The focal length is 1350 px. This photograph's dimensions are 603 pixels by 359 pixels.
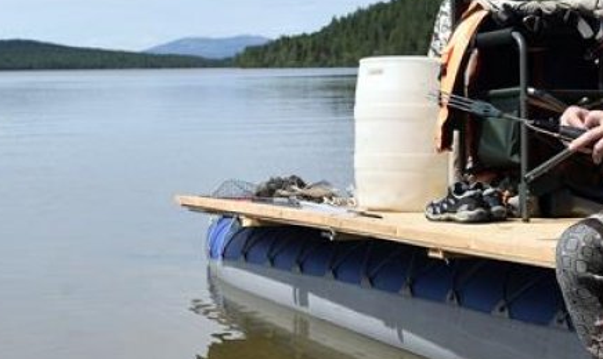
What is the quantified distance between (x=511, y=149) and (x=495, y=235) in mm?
1235

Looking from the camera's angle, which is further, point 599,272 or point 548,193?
point 548,193

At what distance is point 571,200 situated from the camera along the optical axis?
7596 millimetres

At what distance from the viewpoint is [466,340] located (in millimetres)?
7428

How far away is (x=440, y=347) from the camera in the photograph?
7.72 metres

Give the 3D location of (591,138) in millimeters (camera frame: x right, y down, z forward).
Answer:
(970, -136, 4551)

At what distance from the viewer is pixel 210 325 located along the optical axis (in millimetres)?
9744

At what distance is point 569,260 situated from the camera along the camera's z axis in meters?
4.71

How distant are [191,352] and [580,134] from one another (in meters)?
4.69

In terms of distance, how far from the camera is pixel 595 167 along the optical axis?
7.70 m

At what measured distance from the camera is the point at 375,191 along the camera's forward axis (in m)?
8.45

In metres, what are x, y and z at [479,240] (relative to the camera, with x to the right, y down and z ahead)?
(0.82, 0.28, 6.24)

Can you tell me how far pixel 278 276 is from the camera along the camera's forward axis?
9.96m

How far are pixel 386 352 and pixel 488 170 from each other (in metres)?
1.34

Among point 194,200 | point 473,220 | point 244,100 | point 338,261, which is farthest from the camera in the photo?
point 244,100

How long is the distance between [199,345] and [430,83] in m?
2.42

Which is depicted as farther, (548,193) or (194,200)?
(194,200)

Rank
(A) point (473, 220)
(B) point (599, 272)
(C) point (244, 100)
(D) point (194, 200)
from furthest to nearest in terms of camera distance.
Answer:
(C) point (244, 100) → (D) point (194, 200) → (A) point (473, 220) → (B) point (599, 272)

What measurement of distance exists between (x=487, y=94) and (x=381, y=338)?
70.3 inches

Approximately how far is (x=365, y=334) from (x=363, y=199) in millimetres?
877

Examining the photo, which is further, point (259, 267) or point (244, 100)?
point (244, 100)

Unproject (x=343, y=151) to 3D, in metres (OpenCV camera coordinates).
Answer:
(0.81, -0.54, 25.89)

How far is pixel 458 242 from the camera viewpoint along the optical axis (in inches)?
255
